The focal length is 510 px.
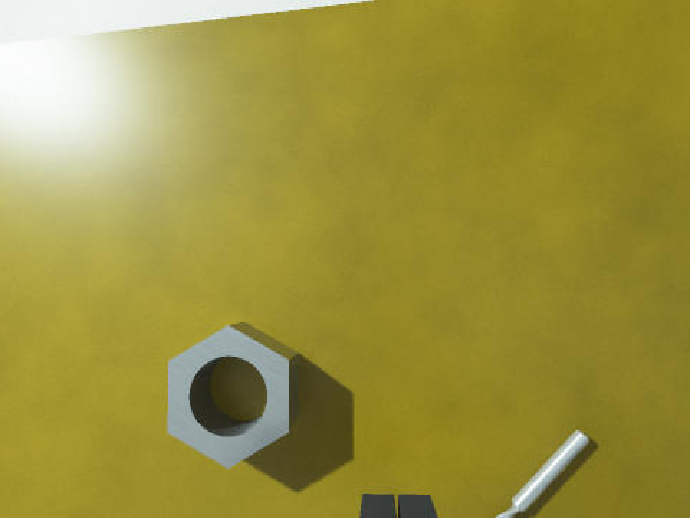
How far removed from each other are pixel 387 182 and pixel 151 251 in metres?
0.089

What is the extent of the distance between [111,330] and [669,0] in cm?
23.4

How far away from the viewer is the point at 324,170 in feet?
0.604

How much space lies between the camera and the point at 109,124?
0.190m

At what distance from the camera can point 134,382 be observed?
0.183 m

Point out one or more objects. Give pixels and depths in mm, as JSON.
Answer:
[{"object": "nut", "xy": [201, 409], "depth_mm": 168}]

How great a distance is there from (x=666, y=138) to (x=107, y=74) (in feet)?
0.673

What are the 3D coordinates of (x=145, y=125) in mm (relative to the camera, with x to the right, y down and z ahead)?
(-74, -49, 189)

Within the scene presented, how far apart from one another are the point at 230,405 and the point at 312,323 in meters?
0.041

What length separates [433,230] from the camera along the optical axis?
180 millimetres

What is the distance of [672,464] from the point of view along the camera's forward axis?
170 mm

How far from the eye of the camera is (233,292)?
0.183 metres

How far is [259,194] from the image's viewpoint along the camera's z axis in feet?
0.606

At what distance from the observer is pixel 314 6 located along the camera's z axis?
190 millimetres

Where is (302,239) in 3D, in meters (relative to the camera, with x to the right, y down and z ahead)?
(-0.015, -0.007, 0.183)
